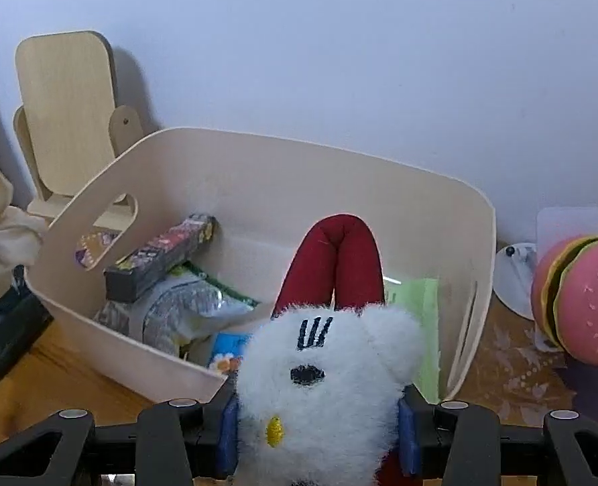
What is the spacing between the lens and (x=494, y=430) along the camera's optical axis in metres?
0.077

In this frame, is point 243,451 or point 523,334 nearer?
point 243,451

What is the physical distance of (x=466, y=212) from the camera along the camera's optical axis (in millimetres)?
279

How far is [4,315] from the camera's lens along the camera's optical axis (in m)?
0.281

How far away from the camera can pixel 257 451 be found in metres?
0.100

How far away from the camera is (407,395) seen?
4.25 inches

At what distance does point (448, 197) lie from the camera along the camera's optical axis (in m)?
0.284

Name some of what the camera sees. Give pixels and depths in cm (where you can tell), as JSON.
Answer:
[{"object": "white plush toy", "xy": [324, 387], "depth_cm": 10.4}, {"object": "beige bin", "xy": [470, 267]}]

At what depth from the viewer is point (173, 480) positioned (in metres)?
0.064

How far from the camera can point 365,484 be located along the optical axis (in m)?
0.099

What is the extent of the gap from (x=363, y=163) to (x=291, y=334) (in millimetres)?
210

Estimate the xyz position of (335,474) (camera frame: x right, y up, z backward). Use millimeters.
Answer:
(9, -62, -98)

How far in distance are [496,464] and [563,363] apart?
274 millimetres

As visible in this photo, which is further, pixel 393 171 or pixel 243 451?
pixel 393 171

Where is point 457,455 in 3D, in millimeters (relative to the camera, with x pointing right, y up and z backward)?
(31, -42, -69)

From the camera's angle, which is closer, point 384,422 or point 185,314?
point 384,422
